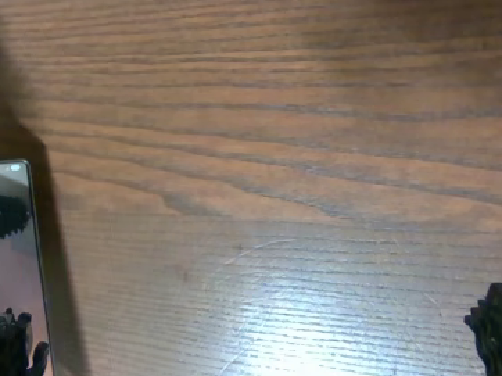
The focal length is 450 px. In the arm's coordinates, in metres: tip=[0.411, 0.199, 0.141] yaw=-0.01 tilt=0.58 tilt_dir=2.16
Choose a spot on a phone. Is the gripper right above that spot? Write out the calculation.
Phone: pixel (6, 274)
Spot straight below the gripper: (336, 255)
Offset right in the image ~ -0.202 m
Offset up in the image ~ -0.020 m
Image right, in the arm's axes = (cos(yaw), sin(yaw)) = (cos(-0.01), sin(-0.01)) = (1.000, -0.010)
Image up, in the arm's axes = (-sin(yaw), cos(yaw)) = (0.010, 1.000)
Move = offset right * image right + offset up * image up = -0.202 * (1.000, -0.010) + (-0.020) * (0.010, 1.000) = (-0.202, -0.018) m
Goal = tip + move = (0.411, 0.199) + (-0.202, -0.018) = (0.209, 0.181) m
Distance to move = sqrt((-0.202)**2 + (-0.018)**2) = 0.203 m
Lined up (within 0.02 m)? 0.203 >= 0.02, so no
